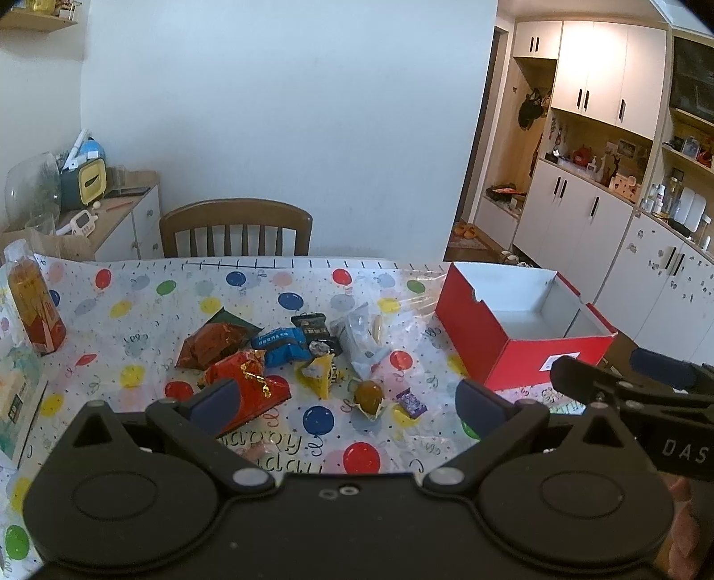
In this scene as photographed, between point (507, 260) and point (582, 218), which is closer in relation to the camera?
point (582, 218)

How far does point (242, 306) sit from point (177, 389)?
203 millimetres

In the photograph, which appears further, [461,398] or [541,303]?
[541,303]

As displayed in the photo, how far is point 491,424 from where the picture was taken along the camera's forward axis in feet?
0.332

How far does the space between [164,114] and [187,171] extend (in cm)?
24.7

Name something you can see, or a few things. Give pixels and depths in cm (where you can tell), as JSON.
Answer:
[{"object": "orange drink bottle", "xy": [34, 304]}, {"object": "flat box", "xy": [18, 402]}, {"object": "round golden snack", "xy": [369, 395], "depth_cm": 40.2}, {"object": "yellow packet", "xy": [321, 375], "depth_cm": 41.6}, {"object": "clear bag", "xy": [362, 341]}, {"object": "red packet", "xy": [250, 388], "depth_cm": 35.6}]

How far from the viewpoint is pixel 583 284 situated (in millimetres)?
1901

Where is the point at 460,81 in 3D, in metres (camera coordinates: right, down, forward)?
(0.446, -0.909, 1.084)

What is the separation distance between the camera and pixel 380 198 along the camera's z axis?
4.401 ft

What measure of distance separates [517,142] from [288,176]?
8.579 feet

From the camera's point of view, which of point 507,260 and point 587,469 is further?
point 507,260

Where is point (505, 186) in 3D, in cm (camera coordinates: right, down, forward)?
(149.5, -113.6, 283.9)

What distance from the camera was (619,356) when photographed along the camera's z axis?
1.977ft

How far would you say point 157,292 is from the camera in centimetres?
54.9

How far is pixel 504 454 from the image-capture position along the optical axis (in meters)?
0.066

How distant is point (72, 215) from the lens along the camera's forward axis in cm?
70.3

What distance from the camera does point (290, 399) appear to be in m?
0.410

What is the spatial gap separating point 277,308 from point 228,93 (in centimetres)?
90.1
